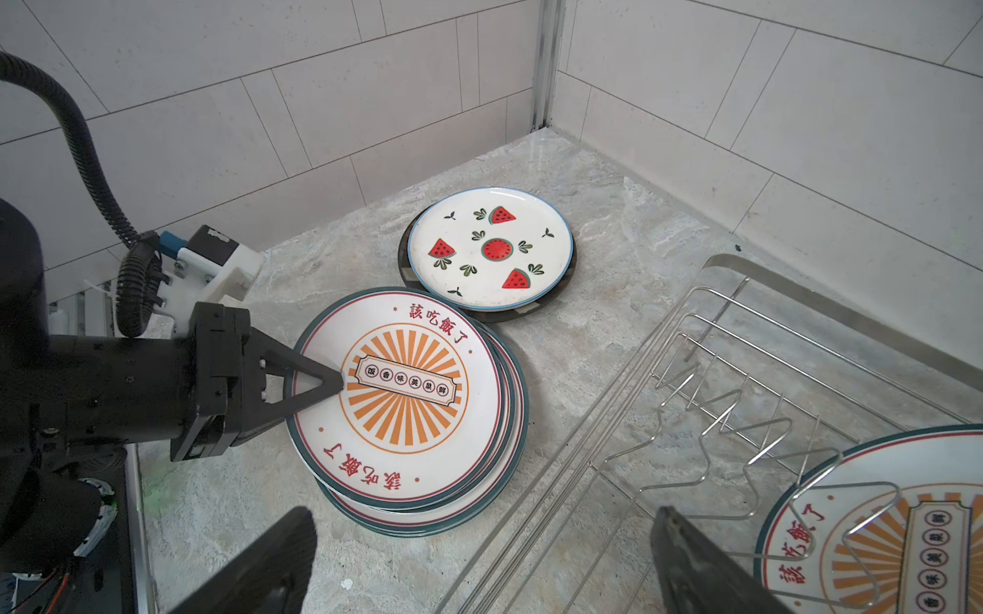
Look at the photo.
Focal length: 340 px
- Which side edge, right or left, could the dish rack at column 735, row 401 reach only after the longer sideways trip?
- Left
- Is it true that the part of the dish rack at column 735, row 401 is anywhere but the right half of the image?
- No
